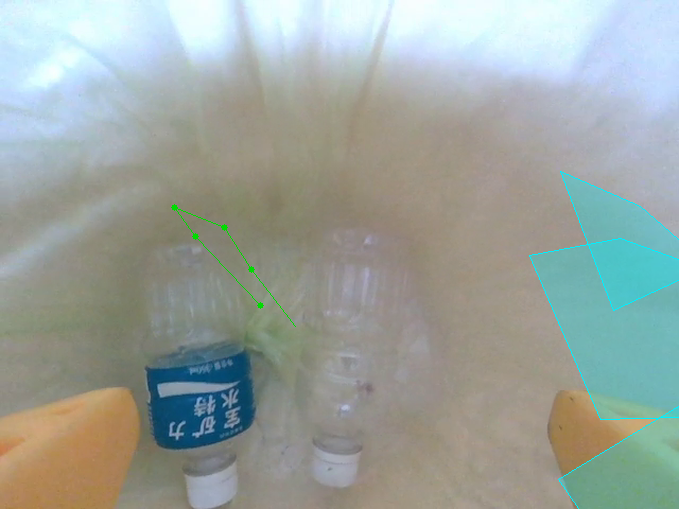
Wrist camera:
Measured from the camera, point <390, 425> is 0.271 metres away.
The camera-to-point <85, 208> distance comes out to 0.189 metres.
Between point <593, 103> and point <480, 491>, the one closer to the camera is point <593, 103>.
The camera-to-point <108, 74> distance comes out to 0.146 metres.
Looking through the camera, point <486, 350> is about 0.208 metres away.
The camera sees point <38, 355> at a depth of 0.199 metres.
